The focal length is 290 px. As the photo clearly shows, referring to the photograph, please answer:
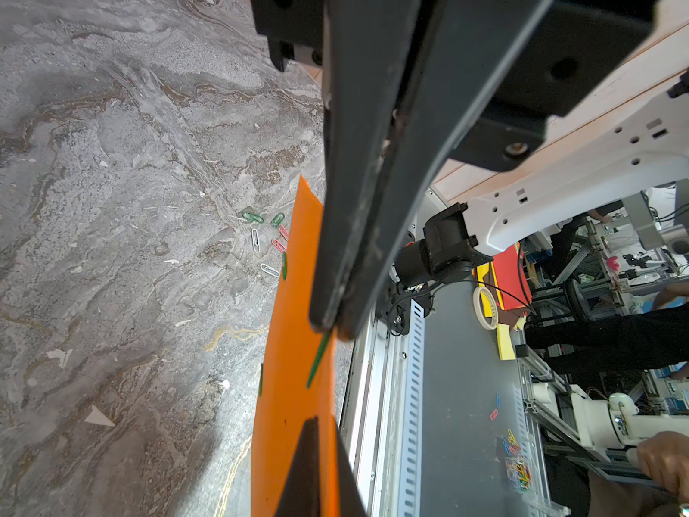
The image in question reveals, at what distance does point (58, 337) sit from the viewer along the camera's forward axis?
0.183m

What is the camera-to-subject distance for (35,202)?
0.197 metres

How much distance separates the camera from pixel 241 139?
0.355 metres

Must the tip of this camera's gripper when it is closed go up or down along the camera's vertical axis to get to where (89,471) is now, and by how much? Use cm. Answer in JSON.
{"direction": "down", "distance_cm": 7.9}

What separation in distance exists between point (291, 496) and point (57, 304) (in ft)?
0.761

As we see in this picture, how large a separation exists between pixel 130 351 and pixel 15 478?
0.276 feet

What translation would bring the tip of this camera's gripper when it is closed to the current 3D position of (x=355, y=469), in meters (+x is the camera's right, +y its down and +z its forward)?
(0.020, 0.165, 0.223)

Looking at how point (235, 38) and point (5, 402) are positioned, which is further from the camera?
point (235, 38)

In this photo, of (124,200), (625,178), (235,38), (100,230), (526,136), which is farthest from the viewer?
(235,38)

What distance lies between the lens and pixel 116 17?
29.0 centimetres

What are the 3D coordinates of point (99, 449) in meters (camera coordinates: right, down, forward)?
(-0.167, 0.121, 0.180)

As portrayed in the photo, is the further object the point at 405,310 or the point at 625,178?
the point at 405,310

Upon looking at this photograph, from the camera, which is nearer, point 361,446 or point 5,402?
point 5,402

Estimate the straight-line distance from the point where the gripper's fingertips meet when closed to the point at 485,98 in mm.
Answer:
94

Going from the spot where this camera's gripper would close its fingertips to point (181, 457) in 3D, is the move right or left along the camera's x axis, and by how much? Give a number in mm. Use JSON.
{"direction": "left", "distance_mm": 118}

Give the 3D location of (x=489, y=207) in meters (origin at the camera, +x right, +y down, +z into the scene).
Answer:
(0.176, -0.057, 0.375)

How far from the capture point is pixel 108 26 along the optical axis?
0.281 metres

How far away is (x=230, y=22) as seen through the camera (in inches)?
16.19

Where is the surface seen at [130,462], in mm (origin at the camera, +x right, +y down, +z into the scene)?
(-152, 135, 189)

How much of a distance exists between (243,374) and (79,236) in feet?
0.565

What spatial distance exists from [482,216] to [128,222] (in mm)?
385

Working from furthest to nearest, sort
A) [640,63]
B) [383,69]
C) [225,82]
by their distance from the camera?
[640,63], [225,82], [383,69]

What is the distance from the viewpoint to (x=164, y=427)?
209 mm

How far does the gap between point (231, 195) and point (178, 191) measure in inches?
2.22

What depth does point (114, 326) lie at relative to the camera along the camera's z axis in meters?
0.207

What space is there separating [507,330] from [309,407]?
0.745 metres

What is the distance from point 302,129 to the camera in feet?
1.463
